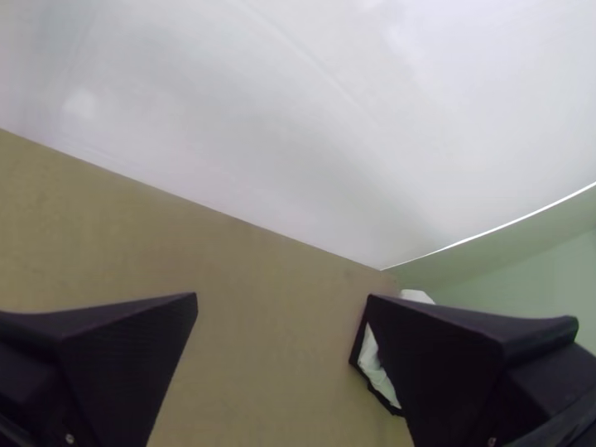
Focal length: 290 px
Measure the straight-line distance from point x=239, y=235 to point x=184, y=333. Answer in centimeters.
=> 34.6
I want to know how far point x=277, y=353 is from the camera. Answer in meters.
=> 0.403
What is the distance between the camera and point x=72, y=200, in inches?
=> 9.8
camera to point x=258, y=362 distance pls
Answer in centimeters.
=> 37.1
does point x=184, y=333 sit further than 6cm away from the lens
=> yep
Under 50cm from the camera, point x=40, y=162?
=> yep
